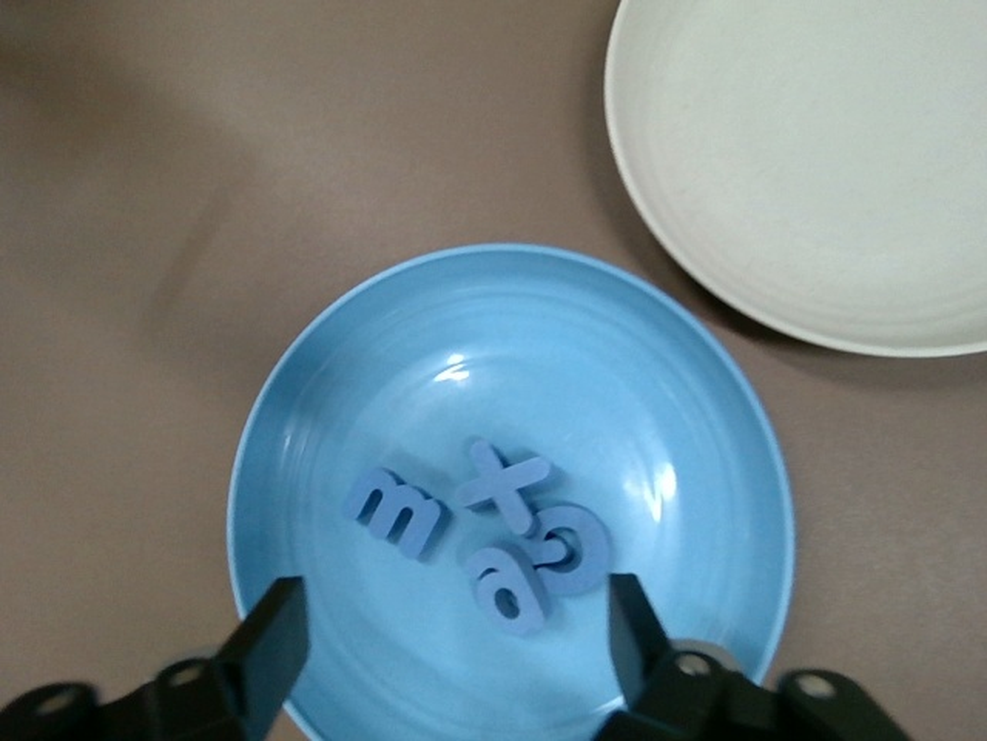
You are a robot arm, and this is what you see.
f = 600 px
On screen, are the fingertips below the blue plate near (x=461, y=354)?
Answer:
Yes.
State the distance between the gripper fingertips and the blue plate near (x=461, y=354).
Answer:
101 millimetres from the fingertips.
